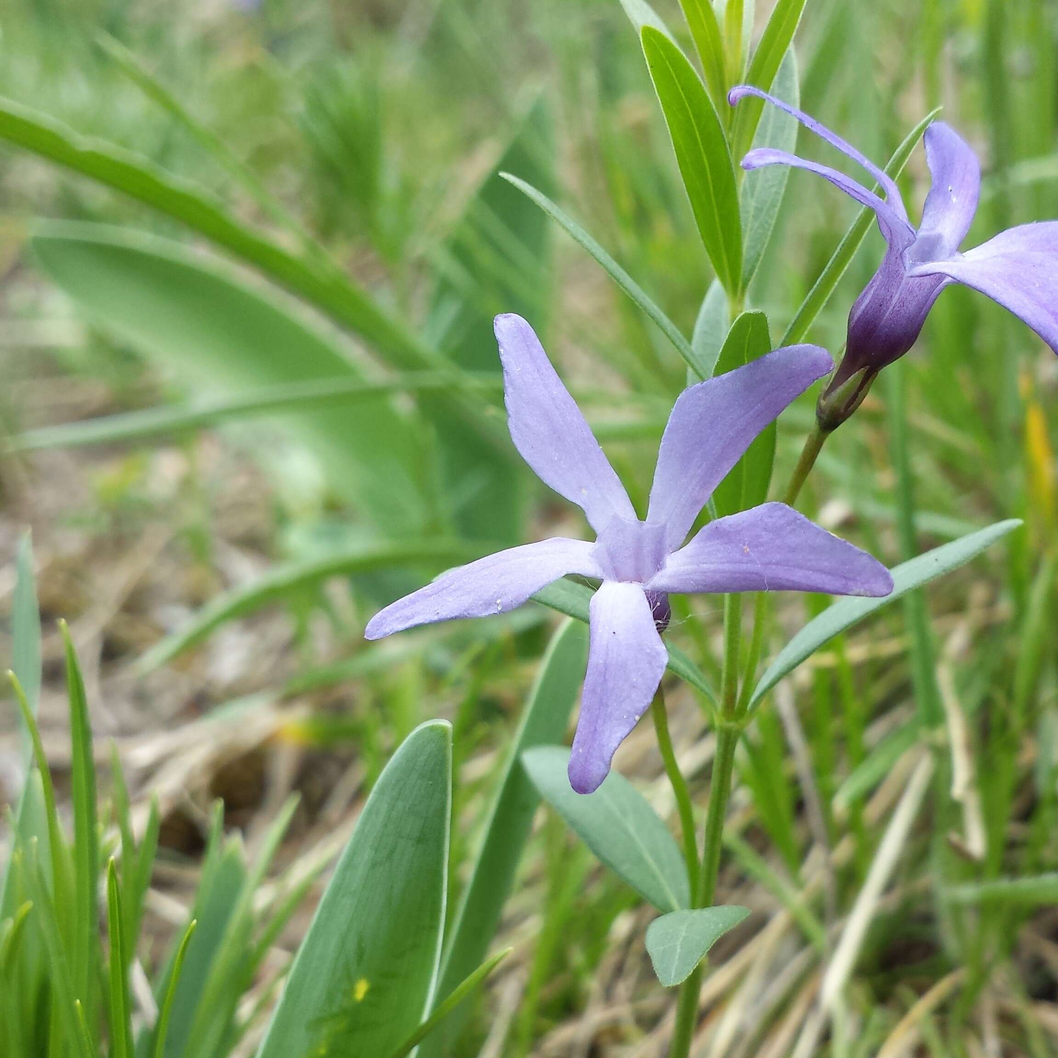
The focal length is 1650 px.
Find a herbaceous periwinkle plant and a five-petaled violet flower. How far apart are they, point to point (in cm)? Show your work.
Herbaceous periwinkle plant: at (731, 566), depth ~ 12.0 cm
Five-petaled violet flower: at (647, 538), depth ~ 12.6 cm
Gap across the image ~ 0.7 cm
Depth gap = 12.6 - 12.0 = 0.6 cm
Total distance = sqrt(gap across the image**2 + depth gap**2) = sqrt(0.7**2 + 0.6**2) = 0.9 cm
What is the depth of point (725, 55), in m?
0.140
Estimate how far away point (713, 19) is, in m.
0.138
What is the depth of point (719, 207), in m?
0.133
